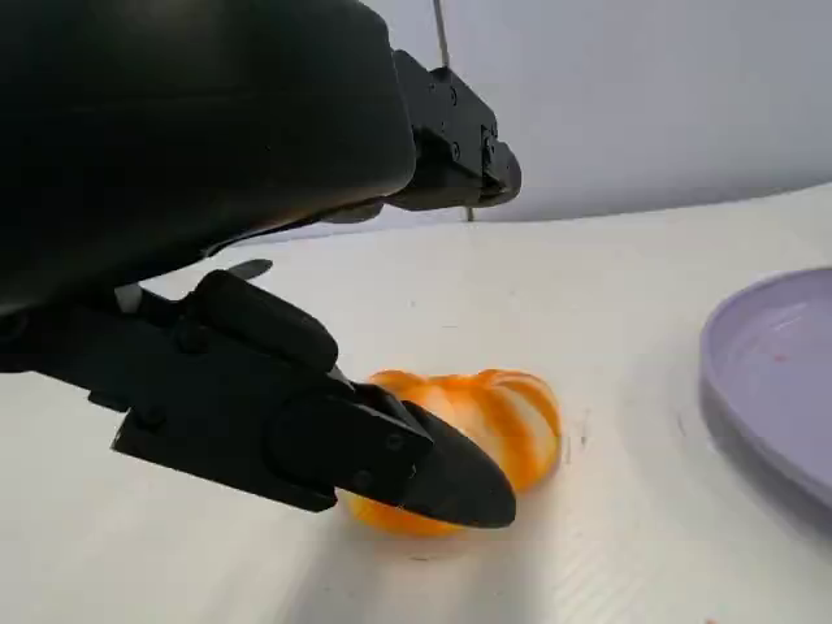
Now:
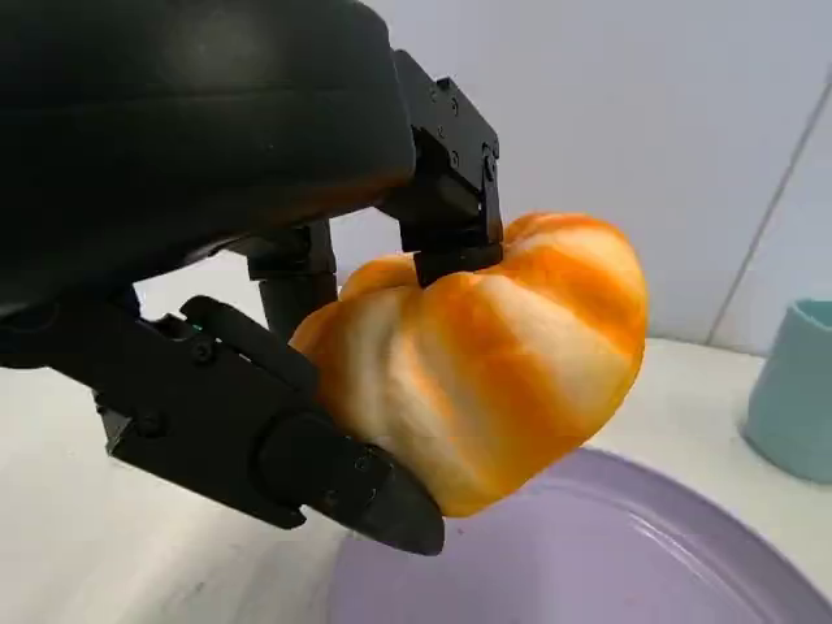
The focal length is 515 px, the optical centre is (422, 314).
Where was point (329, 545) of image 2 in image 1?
[666, 410]
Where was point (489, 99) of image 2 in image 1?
[634, 0]
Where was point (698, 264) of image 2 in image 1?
out of view
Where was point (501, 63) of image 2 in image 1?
out of view
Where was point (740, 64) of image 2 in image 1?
out of view
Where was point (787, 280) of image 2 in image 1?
out of view
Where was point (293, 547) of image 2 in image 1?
[637, 418]
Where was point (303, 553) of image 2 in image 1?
[649, 419]
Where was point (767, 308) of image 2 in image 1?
out of view
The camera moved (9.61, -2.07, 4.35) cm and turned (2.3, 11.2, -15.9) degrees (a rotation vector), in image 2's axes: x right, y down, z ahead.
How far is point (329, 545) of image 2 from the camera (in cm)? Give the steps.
Match in image 1: (666, 410)
Lens distortion: small
Corrected for the turn = (666, 410) rotated by (-2.3, -11.2, 15.9) degrees = (519, 471)
Parallax in x = 519 - 329 = 190 px
Pixels from centre = 519 - 422 = 97 px
Depth = (focal length * move right - pixels from centre * move ahead) / parallax = (515 * 9.61 - 97 * 4.35) / 190 = (4949.15 - 421.95) / 190 = 4527.2 / 190 = 23.8 cm
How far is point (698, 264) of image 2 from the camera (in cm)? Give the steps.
Match in image 1: out of view, so can't triangulate
Depth by eye ~ 45.0 cm
